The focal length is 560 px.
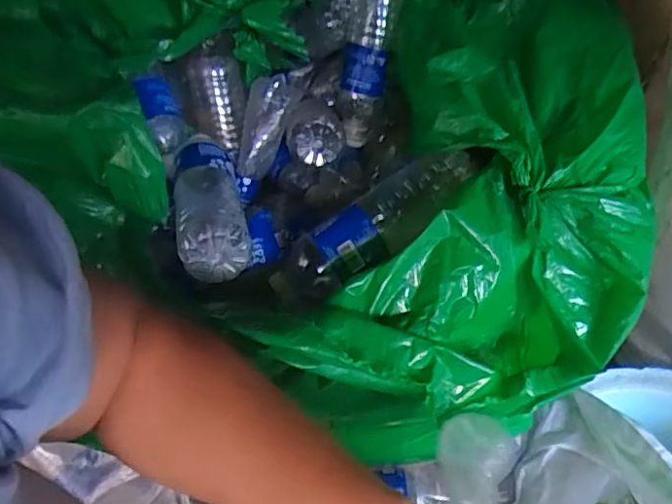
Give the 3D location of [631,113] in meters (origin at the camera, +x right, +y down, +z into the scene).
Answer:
(0.277, -0.130, 0.500)

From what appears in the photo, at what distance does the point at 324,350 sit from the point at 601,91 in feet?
1.182

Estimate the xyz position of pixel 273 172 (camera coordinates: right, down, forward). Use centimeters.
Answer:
(-7.5, -9.8, 69.5)

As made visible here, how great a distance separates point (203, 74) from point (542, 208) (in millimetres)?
428

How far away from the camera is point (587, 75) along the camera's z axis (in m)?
0.523

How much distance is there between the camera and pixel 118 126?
46.1 centimetres

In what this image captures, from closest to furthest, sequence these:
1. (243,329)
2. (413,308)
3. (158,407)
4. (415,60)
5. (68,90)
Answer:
(158,407) → (243,329) → (413,308) → (68,90) → (415,60)

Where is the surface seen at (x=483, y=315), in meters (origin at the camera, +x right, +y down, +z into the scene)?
(0.120, 0.051, 0.452)

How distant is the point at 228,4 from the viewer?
621 millimetres

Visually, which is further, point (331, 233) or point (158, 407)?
point (331, 233)

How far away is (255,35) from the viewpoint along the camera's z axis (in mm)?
671

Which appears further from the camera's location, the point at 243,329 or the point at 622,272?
the point at 622,272

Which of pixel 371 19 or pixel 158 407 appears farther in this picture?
pixel 371 19

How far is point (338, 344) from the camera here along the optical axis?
39.7 cm

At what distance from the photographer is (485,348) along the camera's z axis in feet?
1.587

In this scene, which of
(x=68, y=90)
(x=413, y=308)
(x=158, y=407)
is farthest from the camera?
(x=68, y=90)

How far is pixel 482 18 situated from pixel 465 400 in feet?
1.339

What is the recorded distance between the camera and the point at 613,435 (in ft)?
2.340

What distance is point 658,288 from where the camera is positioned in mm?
881

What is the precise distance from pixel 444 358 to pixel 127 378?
21.5cm

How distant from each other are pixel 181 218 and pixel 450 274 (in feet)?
0.767

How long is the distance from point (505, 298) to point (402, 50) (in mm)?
288

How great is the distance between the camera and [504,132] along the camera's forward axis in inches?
18.24
